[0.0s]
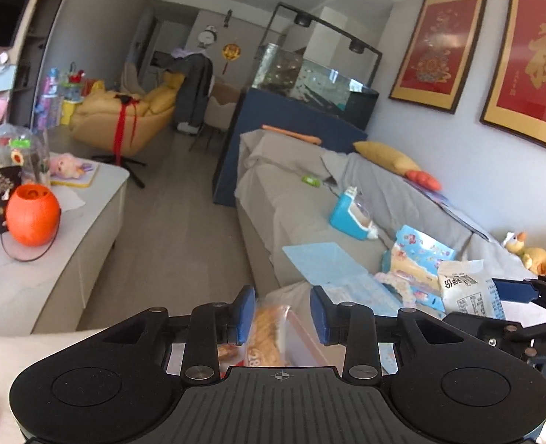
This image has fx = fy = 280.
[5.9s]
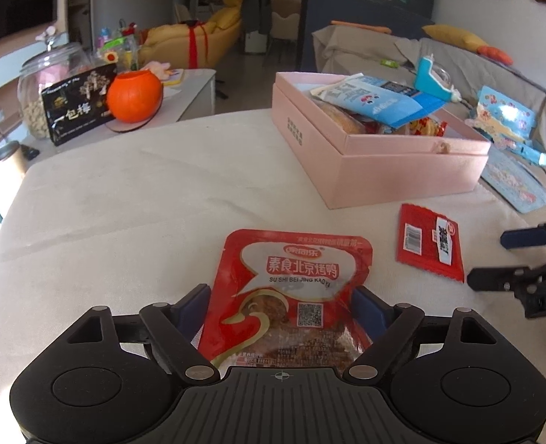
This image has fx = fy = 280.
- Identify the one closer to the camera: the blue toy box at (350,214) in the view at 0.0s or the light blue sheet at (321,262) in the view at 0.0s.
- the light blue sheet
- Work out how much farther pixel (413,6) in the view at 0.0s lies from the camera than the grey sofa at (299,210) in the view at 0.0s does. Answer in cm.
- 42 cm
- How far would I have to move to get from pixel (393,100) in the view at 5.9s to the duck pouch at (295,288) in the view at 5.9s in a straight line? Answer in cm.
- 23 cm
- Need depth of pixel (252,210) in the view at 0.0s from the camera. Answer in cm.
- 149 cm
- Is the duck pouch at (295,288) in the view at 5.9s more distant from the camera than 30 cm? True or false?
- false
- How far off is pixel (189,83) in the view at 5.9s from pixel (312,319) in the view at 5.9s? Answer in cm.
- 103 cm
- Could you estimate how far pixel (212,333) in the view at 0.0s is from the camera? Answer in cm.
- 8 cm
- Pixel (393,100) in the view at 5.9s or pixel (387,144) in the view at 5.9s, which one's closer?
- pixel (387,144) in the view at 5.9s
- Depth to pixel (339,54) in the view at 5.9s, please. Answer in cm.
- 144 cm
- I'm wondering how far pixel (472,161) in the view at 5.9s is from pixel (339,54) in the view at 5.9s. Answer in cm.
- 156 cm
